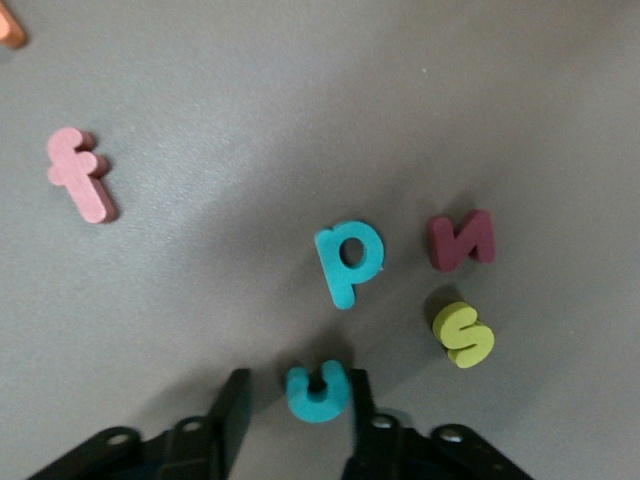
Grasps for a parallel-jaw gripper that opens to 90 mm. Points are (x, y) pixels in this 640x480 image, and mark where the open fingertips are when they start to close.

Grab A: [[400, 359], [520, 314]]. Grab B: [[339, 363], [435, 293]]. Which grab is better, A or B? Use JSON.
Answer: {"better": "A", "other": "misses"}

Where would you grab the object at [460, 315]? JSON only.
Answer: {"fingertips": [[415, 362], [503, 301]]}

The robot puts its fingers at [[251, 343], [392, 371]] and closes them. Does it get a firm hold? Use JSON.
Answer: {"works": false, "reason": "slips"}

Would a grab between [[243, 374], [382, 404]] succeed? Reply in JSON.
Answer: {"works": true}

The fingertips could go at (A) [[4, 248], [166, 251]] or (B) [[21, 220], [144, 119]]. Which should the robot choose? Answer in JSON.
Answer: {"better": "B", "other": "misses"}

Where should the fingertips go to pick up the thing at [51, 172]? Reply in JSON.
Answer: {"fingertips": [[24, 185], [138, 171]]}

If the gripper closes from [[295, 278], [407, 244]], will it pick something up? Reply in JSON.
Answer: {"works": true}

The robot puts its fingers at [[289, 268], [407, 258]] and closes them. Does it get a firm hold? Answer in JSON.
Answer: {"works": true}

